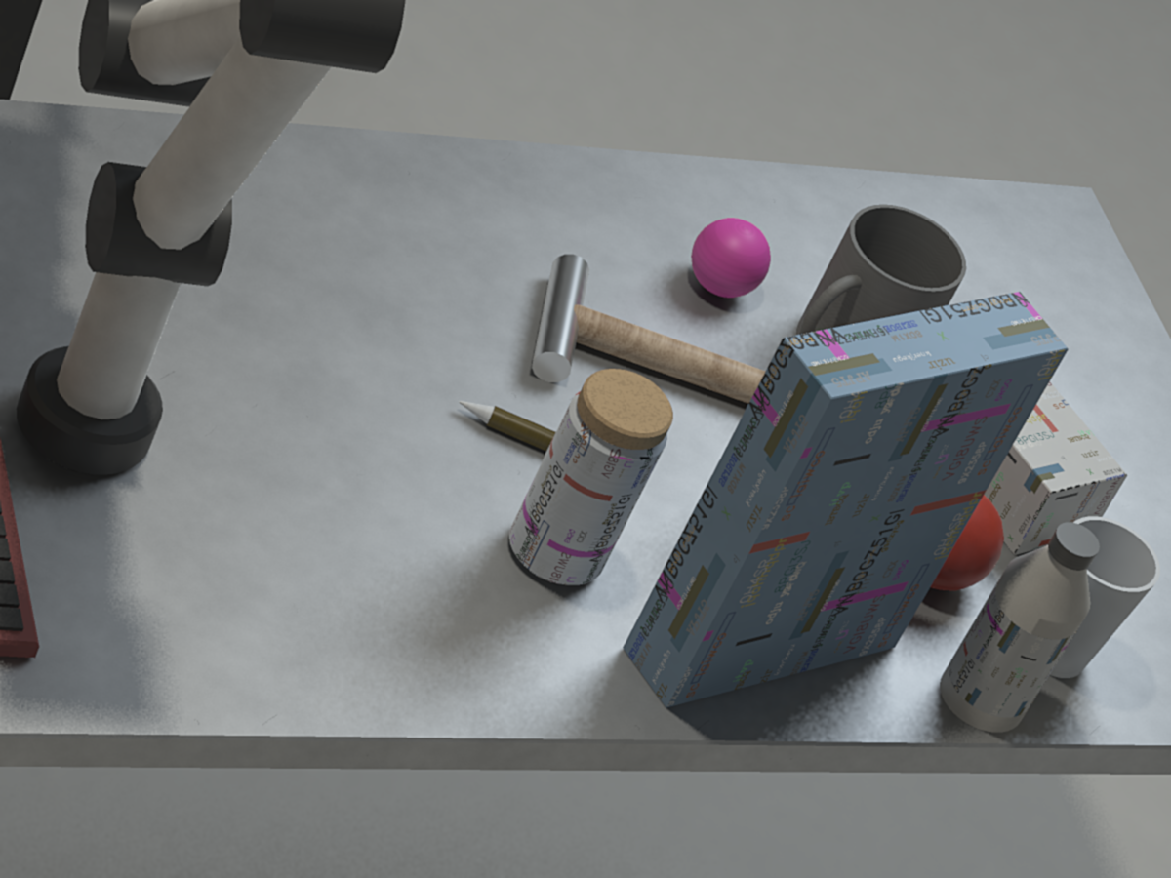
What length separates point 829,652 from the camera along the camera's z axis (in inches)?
103.68

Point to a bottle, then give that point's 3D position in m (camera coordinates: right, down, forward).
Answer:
[1021,632], at (0.280, 0.124, 2.597)

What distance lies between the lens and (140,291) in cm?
245.3

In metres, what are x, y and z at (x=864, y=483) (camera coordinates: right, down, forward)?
(0.171, 0.027, 2.488)

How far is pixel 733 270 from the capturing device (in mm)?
2851

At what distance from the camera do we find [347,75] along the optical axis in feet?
14.001

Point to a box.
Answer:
(841, 495)

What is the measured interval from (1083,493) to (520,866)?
3.017 ft

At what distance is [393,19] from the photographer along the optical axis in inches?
85.70

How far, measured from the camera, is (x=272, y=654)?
8.132 ft

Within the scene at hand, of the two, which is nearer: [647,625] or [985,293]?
[647,625]

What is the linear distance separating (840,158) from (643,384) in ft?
6.388

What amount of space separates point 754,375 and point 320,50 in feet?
2.269

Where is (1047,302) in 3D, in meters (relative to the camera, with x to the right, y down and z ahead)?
(0.345, -0.102, 3.021)

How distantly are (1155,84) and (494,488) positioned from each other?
2.313 metres

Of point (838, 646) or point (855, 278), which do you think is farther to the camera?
point (855, 278)

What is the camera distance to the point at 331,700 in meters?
2.467

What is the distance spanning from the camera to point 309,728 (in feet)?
8.021

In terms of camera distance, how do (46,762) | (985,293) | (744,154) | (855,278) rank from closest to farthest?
1. (46,762)
2. (855,278)
3. (985,293)
4. (744,154)
